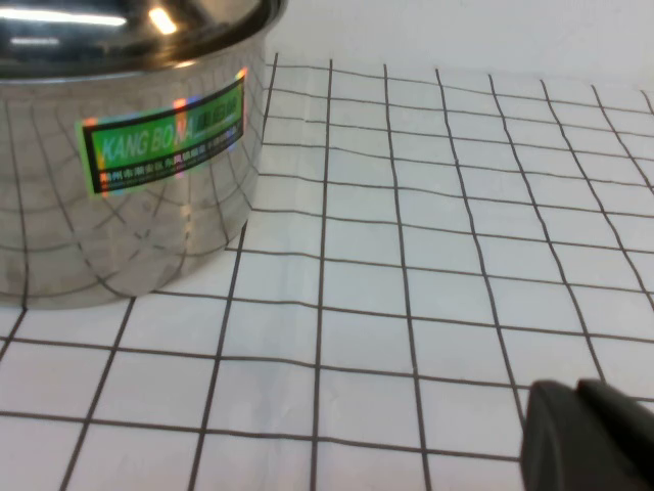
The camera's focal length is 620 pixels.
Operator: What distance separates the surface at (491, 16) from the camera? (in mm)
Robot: That's 521 mm.
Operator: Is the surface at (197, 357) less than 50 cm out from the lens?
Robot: yes
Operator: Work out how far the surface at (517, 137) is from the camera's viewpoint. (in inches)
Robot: Close to 18.8 in.
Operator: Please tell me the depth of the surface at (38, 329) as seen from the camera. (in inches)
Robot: 11.4 in.
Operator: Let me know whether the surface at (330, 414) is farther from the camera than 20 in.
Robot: no
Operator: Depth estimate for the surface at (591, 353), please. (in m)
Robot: Maybe 0.325 m.
